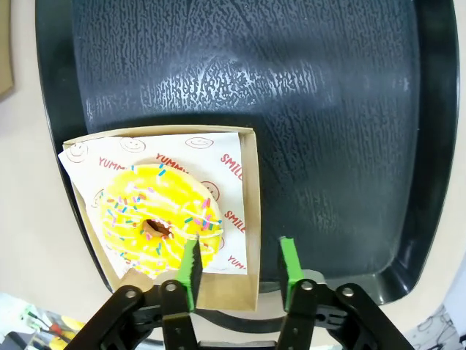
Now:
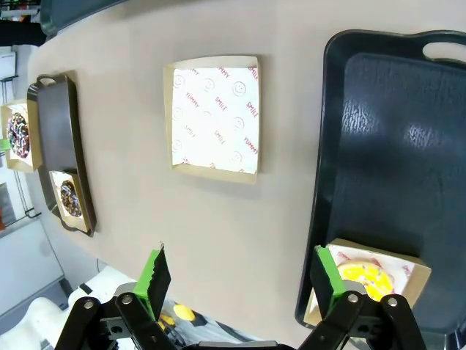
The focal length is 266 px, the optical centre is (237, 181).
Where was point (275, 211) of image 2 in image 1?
[36, 134]
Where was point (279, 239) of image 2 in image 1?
[51, 174]
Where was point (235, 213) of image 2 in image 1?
[9, 156]
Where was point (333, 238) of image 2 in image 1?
hidden
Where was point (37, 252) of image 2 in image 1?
out of view
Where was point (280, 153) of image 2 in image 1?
[25, 55]
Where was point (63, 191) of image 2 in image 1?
out of view
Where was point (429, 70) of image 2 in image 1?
out of view
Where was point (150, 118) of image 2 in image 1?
out of view
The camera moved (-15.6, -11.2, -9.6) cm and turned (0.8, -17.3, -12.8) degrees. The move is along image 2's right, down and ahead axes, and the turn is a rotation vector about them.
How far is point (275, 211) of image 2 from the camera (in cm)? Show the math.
Same point in image 1: (36, 134)
Lens distortion: too large to triangulate
Estimated depth ~ 33.7 cm
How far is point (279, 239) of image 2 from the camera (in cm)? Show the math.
Same point in image 1: (51, 174)
Lens distortion: too large to triangulate
Estimated depth ~ 34.7 cm
